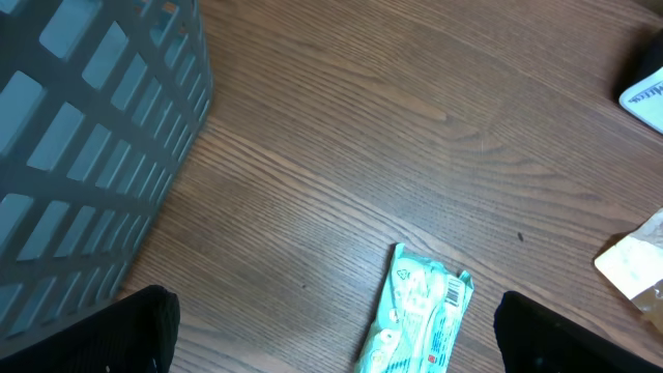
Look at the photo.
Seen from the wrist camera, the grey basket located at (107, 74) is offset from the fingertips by 9.3 centimeters left.
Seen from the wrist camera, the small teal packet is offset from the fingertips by 8.1 centimeters right.
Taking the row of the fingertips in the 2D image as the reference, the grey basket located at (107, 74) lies above it.
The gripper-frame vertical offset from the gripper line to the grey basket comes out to 5.4 centimeters up.
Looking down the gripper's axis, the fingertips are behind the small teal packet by 14.9 centimeters.
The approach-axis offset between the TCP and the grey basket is 7.4 centimeters.
